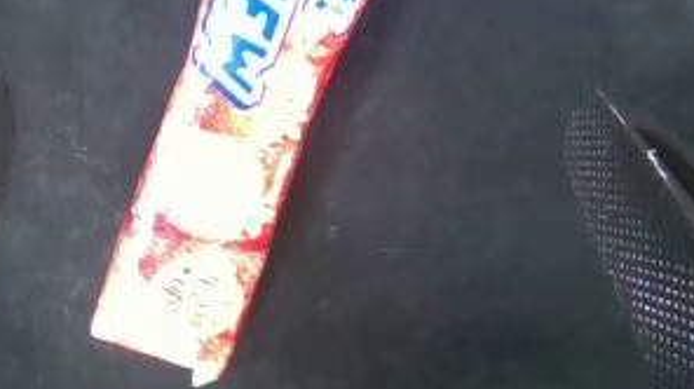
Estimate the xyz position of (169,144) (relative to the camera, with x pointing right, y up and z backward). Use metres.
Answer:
(-0.033, 0.009, -0.140)

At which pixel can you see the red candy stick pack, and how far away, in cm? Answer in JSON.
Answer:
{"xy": [273, 43], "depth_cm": 13.3}

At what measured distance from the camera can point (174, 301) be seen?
15.4 cm

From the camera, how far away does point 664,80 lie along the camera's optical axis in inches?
6.11

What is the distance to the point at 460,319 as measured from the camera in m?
0.174

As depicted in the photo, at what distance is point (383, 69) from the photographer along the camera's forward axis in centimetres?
15.3

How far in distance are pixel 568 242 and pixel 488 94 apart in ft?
0.120

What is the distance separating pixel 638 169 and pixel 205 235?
7.8 cm

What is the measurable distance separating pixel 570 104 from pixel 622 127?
0.129ft

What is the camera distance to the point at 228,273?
15.3 cm

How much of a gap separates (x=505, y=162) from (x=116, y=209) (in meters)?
0.083

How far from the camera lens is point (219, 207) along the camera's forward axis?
146mm

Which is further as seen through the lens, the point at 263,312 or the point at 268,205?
the point at 263,312

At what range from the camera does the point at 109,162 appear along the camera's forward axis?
0.158m

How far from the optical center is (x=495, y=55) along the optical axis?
15.2 centimetres

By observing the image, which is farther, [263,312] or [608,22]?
[263,312]

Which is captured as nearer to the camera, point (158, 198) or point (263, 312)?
point (158, 198)

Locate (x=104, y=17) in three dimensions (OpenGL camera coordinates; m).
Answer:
(-0.049, 0.036, -0.146)
